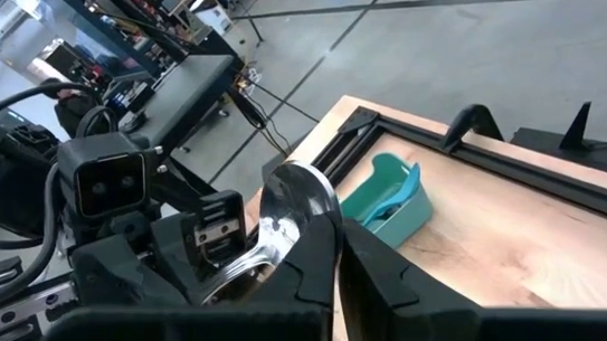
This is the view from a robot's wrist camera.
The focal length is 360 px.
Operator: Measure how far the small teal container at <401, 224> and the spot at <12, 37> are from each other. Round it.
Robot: ~405 centimeters
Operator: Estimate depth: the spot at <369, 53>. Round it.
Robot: The camera is 263 centimeters from the spot at <369, 53>.
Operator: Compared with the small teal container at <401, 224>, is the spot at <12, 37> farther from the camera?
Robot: yes
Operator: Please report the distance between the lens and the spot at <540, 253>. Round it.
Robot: That's 35 centimeters.
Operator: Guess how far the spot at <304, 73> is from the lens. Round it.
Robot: Somewhere near 311 centimeters.
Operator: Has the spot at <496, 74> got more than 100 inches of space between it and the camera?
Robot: no
